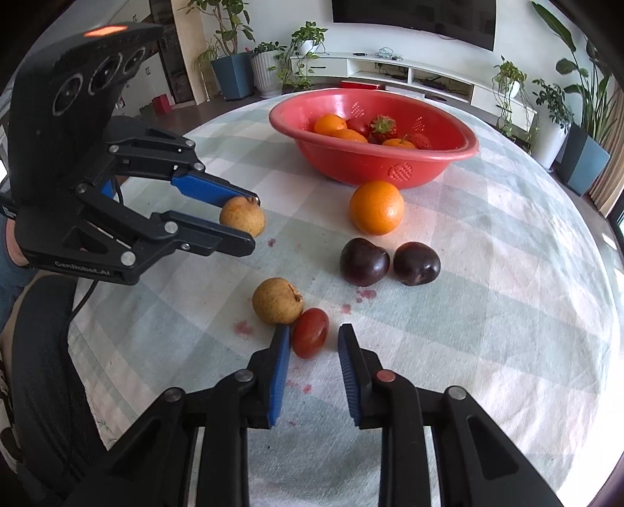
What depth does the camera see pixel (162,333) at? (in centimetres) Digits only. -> 13.4
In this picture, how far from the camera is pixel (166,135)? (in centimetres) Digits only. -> 12.6
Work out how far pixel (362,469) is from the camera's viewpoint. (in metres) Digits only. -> 0.086
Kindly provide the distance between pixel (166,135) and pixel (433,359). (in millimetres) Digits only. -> 226
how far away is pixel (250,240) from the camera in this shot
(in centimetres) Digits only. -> 12.8
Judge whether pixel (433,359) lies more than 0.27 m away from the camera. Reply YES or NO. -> NO
